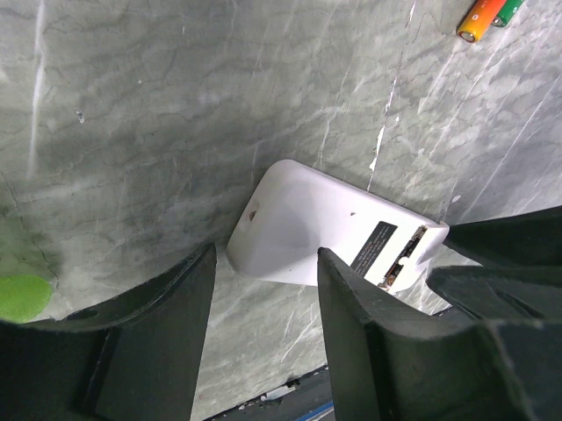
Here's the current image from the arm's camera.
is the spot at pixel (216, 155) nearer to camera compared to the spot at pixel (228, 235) Yes.
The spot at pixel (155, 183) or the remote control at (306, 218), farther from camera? remote control at (306, 218)
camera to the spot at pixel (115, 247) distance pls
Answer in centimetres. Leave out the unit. 12.9
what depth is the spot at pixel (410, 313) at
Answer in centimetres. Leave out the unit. 8.1
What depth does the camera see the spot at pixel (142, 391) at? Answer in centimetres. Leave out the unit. 7.2
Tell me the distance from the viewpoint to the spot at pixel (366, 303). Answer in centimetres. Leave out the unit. 8.7
